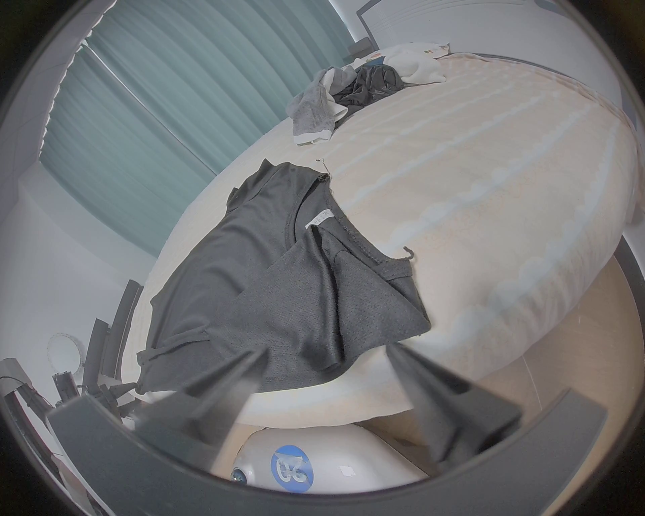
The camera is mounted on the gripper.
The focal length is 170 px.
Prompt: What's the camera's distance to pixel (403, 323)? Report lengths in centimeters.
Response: 10.2 centimeters.

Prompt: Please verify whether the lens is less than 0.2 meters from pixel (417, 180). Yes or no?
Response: Yes.

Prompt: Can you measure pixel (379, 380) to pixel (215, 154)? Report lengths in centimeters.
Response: 188.2 centimeters.

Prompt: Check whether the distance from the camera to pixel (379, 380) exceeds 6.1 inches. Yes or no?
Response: No.

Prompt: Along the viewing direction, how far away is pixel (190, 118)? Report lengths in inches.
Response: 39.2 inches.

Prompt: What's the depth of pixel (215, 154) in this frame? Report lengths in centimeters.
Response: 130.4 centimeters.

